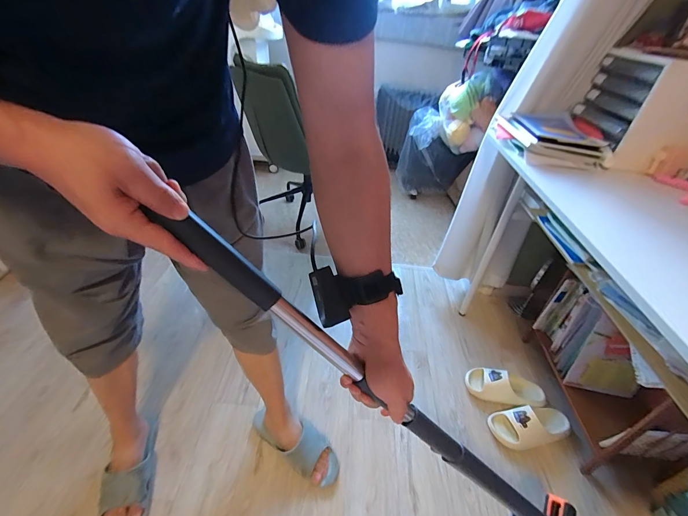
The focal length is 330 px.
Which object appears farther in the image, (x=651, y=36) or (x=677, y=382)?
(x=651, y=36)

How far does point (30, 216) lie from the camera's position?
47.5 centimetres

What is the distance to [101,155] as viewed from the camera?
10.12 inches

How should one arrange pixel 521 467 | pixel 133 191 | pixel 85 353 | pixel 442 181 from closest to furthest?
pixel 133 191 → pixel 85 353 → pixel 521 467 → pixel 442 181

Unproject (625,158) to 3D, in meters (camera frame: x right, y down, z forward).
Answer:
(0.790, -0.279, 0.928)

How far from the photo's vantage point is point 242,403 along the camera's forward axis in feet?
3.518

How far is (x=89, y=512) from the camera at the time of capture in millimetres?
824

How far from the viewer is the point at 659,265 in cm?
80.0

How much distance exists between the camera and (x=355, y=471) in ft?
3.101

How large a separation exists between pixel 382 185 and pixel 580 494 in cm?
113.0

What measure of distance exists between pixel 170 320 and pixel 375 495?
903 millimetres

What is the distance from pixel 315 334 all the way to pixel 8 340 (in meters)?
1.440

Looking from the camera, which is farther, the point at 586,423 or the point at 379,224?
the point at 586,423

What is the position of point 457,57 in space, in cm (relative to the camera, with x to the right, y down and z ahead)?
(76.0, -134.0, 221.2)

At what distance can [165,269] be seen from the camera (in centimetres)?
131.7

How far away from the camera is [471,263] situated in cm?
142.9

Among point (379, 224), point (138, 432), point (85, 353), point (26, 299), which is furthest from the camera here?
point (26, 299)

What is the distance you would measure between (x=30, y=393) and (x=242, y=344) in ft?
2.718

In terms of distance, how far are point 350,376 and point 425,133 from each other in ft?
6.245

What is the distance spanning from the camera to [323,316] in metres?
0.391

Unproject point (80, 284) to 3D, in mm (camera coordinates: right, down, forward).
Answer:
(-426, 42, 537)

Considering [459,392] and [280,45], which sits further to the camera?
[280,45]

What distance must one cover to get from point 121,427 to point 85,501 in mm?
209
